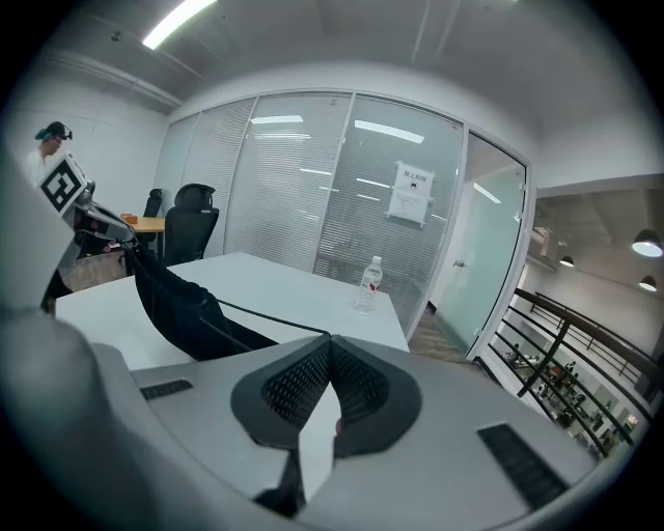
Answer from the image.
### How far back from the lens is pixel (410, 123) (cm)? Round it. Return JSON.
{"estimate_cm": 103}

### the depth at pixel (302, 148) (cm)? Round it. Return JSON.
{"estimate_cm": 123}

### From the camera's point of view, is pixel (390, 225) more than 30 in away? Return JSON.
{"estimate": true}

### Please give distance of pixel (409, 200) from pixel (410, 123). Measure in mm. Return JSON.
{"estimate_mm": 734}

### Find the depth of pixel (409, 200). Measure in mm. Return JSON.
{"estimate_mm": 1176}

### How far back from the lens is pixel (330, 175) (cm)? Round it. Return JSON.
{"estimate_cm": 125}

